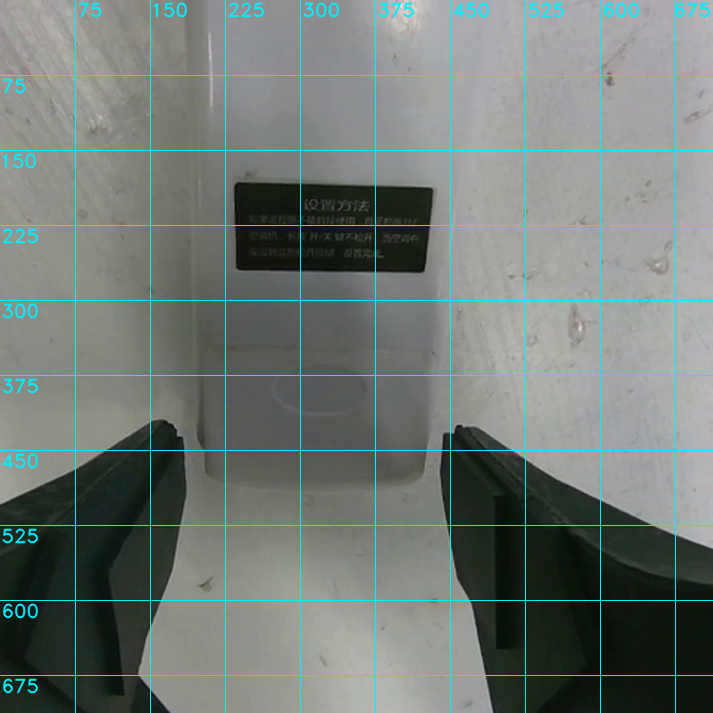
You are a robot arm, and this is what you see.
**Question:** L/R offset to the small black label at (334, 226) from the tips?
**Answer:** Right by 0.005 m

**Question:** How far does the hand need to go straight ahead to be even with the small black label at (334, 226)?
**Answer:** 0.015 m

